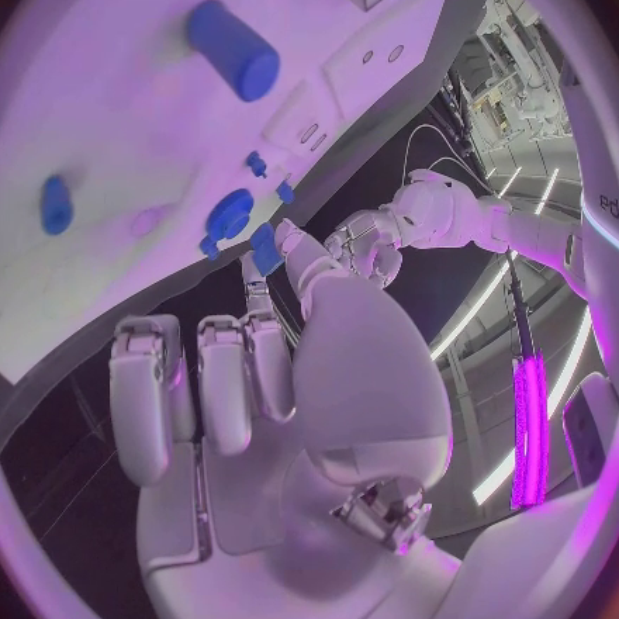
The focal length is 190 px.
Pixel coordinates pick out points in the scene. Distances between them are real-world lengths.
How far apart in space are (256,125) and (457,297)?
1.515m

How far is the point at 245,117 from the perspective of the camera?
102mm

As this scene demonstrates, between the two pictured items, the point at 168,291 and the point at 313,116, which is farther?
the point at 168,291

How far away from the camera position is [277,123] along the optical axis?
0.125 metres

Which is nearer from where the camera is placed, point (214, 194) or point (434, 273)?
point (214, 194)

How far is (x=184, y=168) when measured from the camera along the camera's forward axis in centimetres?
8.9

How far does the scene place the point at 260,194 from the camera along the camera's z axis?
23.0 cm

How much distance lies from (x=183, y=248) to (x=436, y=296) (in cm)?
138.9

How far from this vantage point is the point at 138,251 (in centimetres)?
11.2

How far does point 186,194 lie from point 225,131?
5.0 centimetres

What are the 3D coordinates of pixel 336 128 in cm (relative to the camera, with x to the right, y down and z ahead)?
(3.9, -19.2, 20.7)

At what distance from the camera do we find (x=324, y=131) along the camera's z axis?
0.611 ft

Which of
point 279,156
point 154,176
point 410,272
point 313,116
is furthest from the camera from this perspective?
point 410,272

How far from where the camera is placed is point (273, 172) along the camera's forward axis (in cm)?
20.3

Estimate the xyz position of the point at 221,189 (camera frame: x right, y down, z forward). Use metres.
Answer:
(-0.082, -0.090, 0.152)

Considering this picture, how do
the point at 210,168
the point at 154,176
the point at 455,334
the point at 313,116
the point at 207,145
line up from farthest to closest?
the point at 455,334
the point at 313,116
the point at 210,168
the point at 207,145
the point at 154,176

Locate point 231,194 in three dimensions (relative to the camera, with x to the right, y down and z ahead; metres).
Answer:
(-0.080, -0.094, 0.170)

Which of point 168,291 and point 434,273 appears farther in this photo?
point 434,273

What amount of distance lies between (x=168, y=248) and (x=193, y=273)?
0.373ft

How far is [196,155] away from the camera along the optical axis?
9.0 cm

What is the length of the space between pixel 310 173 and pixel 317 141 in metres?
0.113

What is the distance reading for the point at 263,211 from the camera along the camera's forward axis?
0.294m

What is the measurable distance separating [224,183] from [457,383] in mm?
2765
